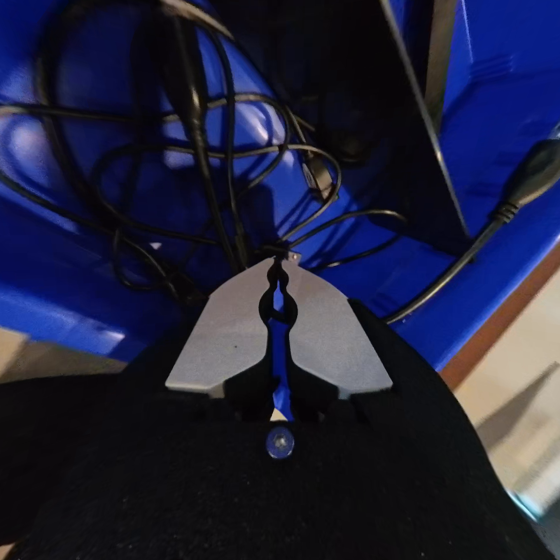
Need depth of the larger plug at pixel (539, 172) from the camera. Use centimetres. 10.0
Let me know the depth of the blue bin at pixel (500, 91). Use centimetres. 16.4
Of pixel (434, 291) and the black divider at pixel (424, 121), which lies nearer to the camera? black divider at pixel (424, 121)
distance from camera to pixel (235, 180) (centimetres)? 13.6
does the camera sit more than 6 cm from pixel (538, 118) Yes
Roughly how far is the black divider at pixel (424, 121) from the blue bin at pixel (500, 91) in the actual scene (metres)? 0.160
